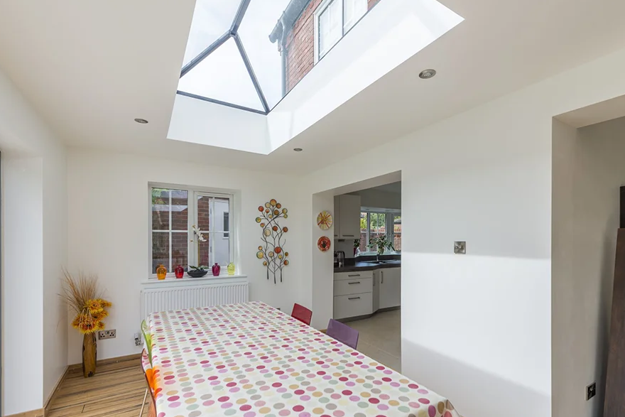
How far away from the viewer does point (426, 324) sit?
8.14 ft

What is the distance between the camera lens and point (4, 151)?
7.55 feet

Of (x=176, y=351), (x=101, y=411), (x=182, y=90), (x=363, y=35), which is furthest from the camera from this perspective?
(x=182, y=90)

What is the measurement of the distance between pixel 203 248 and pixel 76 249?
4.32 ft

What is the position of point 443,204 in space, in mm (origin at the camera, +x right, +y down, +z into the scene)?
(997, -29, 2401)

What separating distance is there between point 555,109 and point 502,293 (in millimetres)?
1126

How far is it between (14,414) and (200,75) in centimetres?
295

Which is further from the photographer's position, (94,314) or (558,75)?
(94,314)

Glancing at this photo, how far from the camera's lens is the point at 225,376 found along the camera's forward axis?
55.2 inches

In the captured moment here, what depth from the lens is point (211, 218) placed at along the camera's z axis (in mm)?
4274

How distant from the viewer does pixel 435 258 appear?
95.8 inches

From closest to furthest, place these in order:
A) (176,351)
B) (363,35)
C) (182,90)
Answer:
(176,351)
(363,35)
(182,90)

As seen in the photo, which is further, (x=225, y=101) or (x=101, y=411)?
(x=225, y=101)

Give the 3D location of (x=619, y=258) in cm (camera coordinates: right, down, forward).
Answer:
(206, 34, 208)

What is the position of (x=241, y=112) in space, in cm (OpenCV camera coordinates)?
(-73, -99, 338)

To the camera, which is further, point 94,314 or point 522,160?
point 94,314

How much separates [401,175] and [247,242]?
227 centimetres

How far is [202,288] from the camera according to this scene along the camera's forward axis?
385cm

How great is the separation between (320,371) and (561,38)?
74.3 inches

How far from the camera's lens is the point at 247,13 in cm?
262

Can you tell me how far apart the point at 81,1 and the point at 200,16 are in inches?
48.1

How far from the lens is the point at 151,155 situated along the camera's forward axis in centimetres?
366

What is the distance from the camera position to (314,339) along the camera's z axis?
6.09ft
